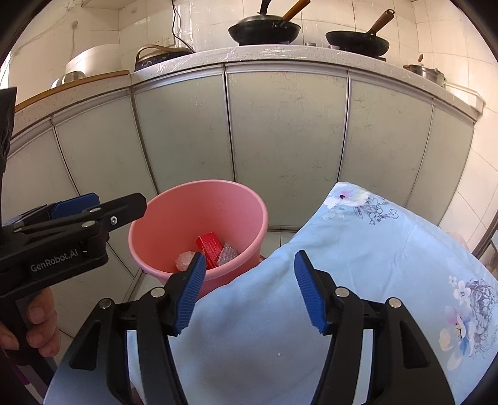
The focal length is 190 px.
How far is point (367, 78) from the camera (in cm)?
42.7
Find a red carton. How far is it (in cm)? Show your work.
Location: (208, 244)
Edge pixels: (204, 234), (216, 261)
Span in pixels = sqrt((216 - 204)^2 + (261 - 234)^2) = 30 px
Actual span ≈ 6.5 cm
Distance = focal length * actual span / span in pixels = 190 * 6.5 / 30 = 41.2 cm
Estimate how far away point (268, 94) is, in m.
0.527
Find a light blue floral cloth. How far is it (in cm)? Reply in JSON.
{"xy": [251, 346], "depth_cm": 14.6}
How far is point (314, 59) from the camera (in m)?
0.420
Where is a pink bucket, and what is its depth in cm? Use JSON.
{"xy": [187, 211], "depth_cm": 38.5}
